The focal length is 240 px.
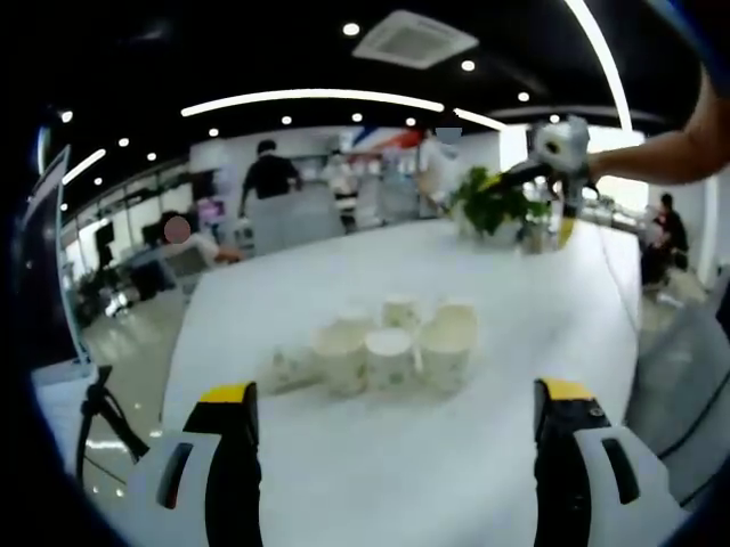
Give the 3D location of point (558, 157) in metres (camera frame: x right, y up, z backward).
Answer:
(0.240, 0.173, -0.248)

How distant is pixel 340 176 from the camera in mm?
3928

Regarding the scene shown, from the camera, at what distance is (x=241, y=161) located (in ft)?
11.77

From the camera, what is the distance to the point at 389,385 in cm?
26.8

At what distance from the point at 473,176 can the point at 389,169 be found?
4.46 meters

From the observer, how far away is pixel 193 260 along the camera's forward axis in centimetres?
143.6

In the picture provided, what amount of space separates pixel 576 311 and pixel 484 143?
636.8 centimetres

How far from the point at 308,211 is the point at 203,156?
4.26 meters

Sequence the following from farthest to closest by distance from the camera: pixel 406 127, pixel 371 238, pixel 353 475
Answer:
pixel 406 127, pixel 371 238, pixel 353 475

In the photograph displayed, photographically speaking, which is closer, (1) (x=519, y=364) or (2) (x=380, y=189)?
(1) (x=519, y=364)

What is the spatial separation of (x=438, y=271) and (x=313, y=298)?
13.65 inches

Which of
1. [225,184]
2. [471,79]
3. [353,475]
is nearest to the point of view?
[353,475]

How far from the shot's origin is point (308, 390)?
30.2 centimetres

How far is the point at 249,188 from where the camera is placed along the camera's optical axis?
202.5cm

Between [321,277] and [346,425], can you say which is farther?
[321,277]

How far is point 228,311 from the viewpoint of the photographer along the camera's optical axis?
52.4 cm

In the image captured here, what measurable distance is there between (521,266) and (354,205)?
2558mm

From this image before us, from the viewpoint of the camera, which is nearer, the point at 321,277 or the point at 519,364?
the point at 519,364

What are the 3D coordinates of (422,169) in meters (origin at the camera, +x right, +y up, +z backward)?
(0.235, 0.762, -1.533)

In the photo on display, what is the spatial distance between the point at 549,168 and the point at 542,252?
57.9 centimetres

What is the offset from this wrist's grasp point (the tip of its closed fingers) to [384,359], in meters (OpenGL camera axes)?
(-0.001, -0.036, -0.131)

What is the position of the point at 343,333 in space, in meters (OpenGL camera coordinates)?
(-0.056, -0.066, -0.296)

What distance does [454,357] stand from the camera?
25.2cm

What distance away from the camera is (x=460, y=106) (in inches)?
160.18

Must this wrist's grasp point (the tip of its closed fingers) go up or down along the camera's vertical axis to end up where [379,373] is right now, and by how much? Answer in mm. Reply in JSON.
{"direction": "down", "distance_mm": 56}

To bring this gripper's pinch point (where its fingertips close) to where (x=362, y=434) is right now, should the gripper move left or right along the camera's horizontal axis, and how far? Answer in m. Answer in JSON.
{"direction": "left", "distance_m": 0.027}

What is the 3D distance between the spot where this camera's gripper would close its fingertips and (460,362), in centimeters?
16.4
